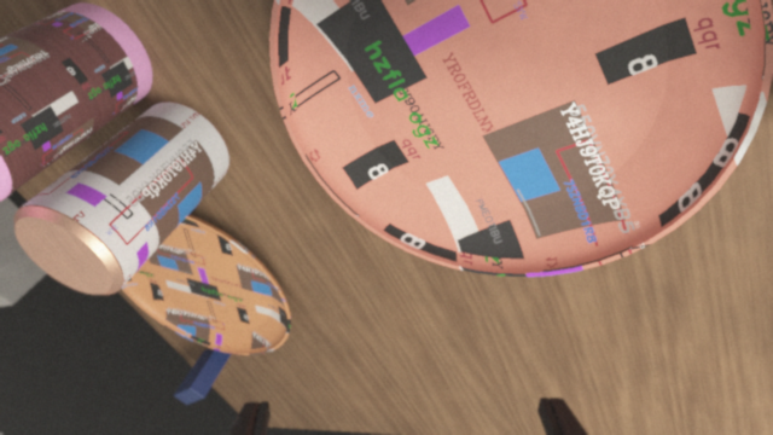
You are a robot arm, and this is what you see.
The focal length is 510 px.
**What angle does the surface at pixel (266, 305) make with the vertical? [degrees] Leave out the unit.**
89

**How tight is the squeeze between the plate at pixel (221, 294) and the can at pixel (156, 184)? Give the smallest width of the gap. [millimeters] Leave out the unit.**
29

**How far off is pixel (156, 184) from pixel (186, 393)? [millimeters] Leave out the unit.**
302

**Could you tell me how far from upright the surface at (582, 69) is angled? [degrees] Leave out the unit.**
90

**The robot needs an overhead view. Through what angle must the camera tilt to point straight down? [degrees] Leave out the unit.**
44

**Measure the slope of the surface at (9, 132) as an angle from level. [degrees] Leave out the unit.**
90

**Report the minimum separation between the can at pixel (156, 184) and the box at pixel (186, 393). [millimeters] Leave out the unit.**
231

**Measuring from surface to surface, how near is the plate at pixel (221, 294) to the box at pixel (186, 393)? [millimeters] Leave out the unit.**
11

